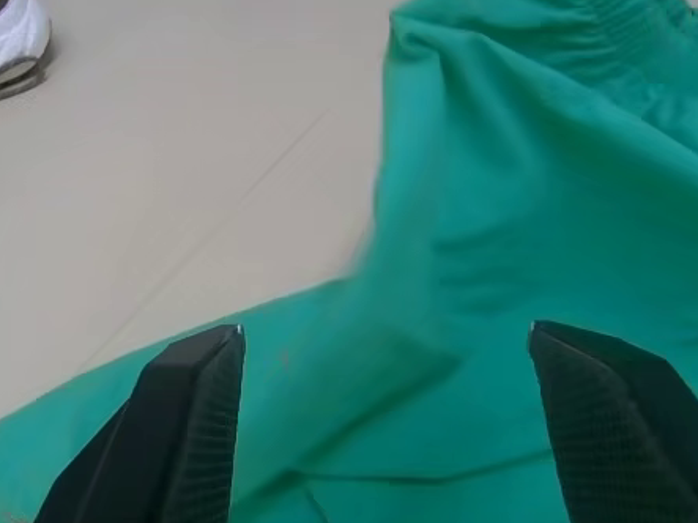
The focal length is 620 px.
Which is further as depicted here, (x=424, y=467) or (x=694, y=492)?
(x=424, y=467)

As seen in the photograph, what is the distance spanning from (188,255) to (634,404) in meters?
0.25

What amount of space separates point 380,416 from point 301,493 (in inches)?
1.46

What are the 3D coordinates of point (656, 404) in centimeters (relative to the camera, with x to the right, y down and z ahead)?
(3.5, 1.6, 7.0)

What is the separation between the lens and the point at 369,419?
21.3cm

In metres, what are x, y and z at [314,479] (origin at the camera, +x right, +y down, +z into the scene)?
(-0.012, 0.074, 0.207)

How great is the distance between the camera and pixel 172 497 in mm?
63

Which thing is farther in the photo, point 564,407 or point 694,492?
point 564,407

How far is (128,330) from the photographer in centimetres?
26.6

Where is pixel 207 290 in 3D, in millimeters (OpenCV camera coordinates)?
(-64, 13, 280)

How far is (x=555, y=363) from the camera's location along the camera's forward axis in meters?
0.09

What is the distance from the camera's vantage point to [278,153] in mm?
349

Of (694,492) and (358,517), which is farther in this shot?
(358,517)

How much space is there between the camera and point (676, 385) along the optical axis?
0.07m

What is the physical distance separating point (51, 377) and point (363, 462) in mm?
135

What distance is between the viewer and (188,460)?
0.07m

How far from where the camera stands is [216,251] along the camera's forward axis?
0.975ft

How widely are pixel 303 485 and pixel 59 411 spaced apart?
9.9 centimetres

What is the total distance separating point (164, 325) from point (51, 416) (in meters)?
0.06

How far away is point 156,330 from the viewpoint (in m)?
0.27

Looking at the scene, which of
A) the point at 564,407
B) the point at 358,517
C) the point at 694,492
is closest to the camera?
the point at 694,492

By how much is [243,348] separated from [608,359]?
5.5 centimetres

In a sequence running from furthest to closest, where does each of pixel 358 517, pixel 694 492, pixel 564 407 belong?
pixel 358 517
pixel 564 407
pixel 694 492
